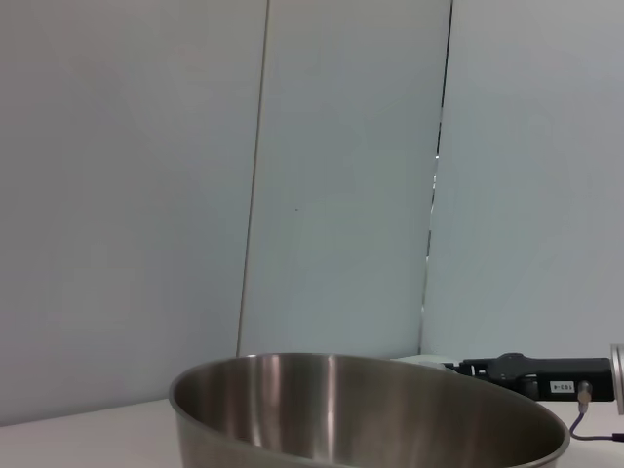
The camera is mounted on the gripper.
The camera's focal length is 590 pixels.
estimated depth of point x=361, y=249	83.0 centimetres
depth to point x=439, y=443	39.3 centimetres
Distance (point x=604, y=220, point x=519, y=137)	17.1 centimetres
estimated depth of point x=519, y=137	87.1 centimetres
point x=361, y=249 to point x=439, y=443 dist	45.3 centimetres
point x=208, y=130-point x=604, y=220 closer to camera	point x=208, y=130
